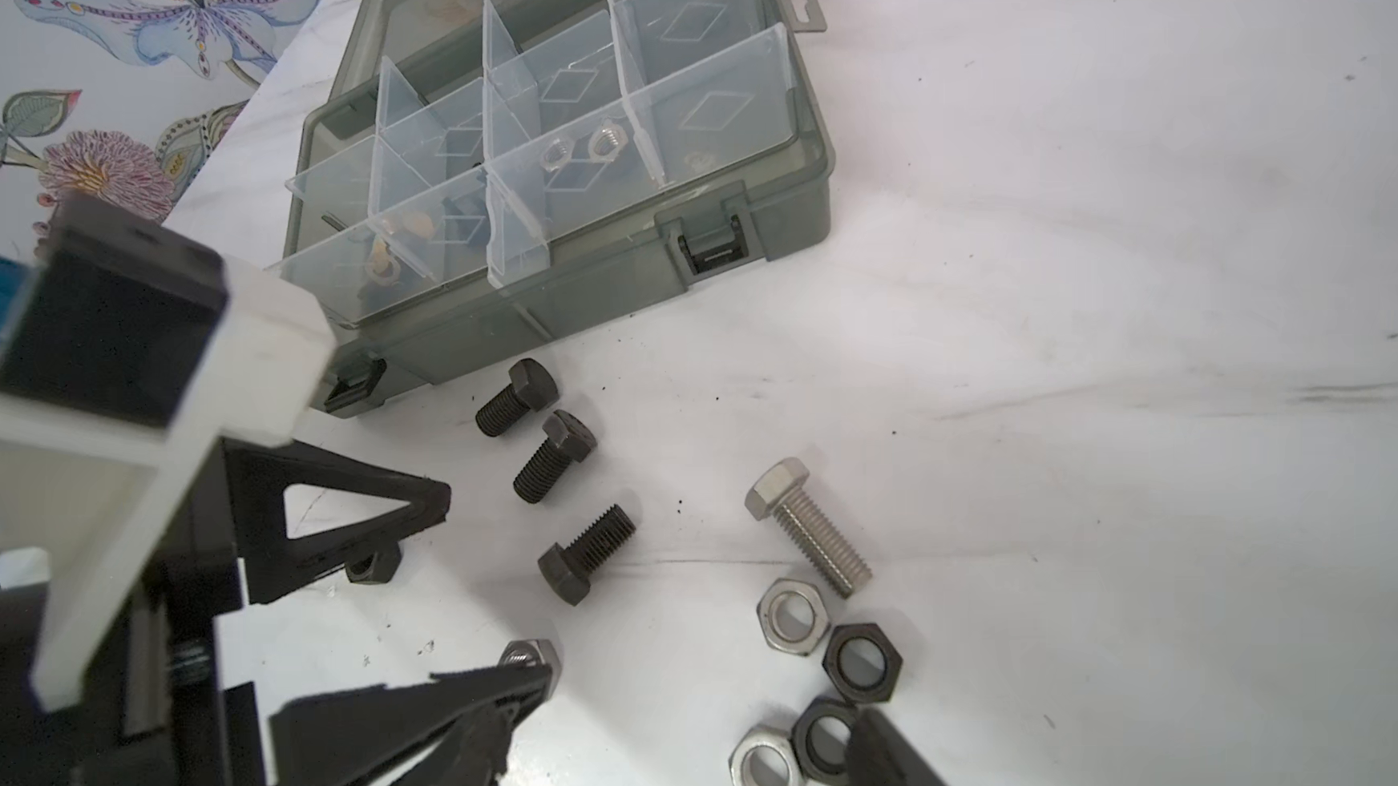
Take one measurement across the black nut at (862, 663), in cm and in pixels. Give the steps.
Actual size ≈ 2.5 cm
Endpoints: (822, 663), (901, 663)
Apparent size = 901 - 822 = 79 px
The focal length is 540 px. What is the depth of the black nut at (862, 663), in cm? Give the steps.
Distance = focal length · actual size / apparent size = 540 · 2.5 / 79 = 17.1 cm
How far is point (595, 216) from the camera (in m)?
0.293
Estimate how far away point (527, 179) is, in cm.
26.4
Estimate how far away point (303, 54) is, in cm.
50.0
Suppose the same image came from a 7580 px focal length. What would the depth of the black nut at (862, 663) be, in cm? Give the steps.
Distance = focal length · actual size / apparent size = 7580 · 2.5 / 79 = 239.9 cm
